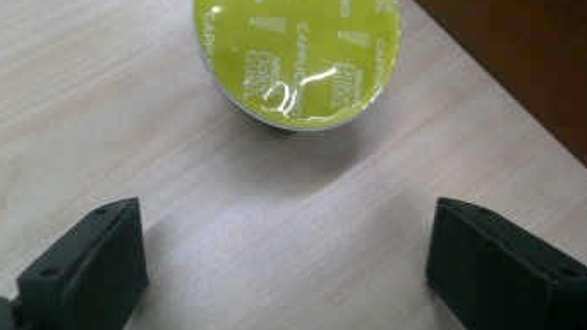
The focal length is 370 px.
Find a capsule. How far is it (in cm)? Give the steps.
Pixel: (299, 50)
Opposite edges: (203, 61), (395, 61)
Apparent size = 395 - 203 = 192 px
Physical size ~ 4.9 cm
Depth = focal length * physical size / apparent size = 370 * 4.9 / 192 = 9.4 cm
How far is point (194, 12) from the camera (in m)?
0.09
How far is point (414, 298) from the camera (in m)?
0.11
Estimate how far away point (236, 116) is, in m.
0.12
